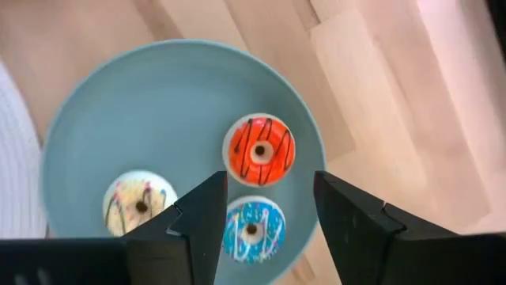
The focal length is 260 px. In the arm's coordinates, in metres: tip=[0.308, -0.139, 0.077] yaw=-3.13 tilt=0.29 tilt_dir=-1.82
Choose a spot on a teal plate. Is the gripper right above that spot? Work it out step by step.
Teal plate: pixel (94, 126)
Spot straight below the gripper: (260, 162)
Offset right in the picture ~ -0.111 m
Offset up in the picture ~ 0.024 m
Picture right, in the arm's axes = (cos(yaw), sin(yaw)) = (cos(-3.13), sin(-3.13)) = (-1.000, -0.012)
Picture up, in the arm's axes = (-sin(yaw), cos(yaw)) = (0.012, -1.000)
Move = offset right * picture right + offset up * picture up = -0.111 * (-1.000, -0.012) + 0.024 * (0.012, -1.000) = (0.111, -0.023) m
Target = tip + move = (0.308, -0.139) + (0.111, -0.023) = (0.419, -0.162) m
Distance to move = sqrt(0.111**2 + (-0.023)**2) = 0.113 m
Lined up (within 0.02 m)? 0.113 >= 0.02, so no
